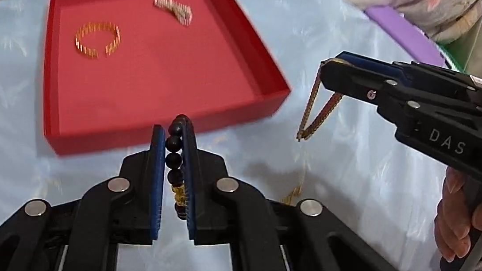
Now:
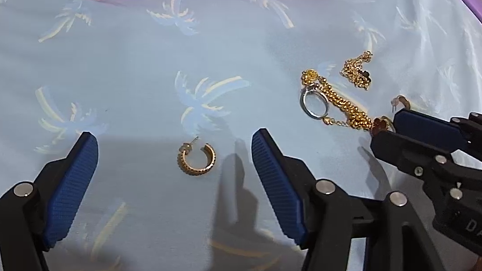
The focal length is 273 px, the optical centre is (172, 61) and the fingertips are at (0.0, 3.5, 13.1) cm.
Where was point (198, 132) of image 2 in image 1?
out of view
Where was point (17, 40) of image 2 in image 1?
[3, 205]
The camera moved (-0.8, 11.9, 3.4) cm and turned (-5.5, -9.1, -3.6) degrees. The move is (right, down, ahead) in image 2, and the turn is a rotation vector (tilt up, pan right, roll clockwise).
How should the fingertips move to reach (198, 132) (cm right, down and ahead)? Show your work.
In image 1: out of view, so can't triangulate
Depth ≈ 14.2 cm
Right of the camera = (x - centre x) * depth / focal length = (198 - 172) * 14.2 / 273 = 1.4 cm
Down from the camera = (y - centre y) * depth / focal length = (132 - 61) * 14.2 / 273 = 3.7 cm
From the fingertips = (right, down, depth) - fingertips = (1.4, 3.7, 14.2) - (0.0, 3.5, 13.1) = (1.4, 0.2, 1.1) cm
Is that point where the fingertips would close? maybe
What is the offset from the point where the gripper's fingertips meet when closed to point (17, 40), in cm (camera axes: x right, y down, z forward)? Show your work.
In image 1: (3, 205)
Lens distortion: too large to triangulate
Depth ≈ 18.8 cm
Right of the camera ≈ -12.2 cm
Down from the camera ≈ -1.7 cm
From the fingertips = (right, down, depth) - fingertips = (-12.2, -1.7, 18.8) - (0.0, 3.5, 13.1) = (-12.2, -5.2, 5.7) cm
Is that point where the fingertips would close? no
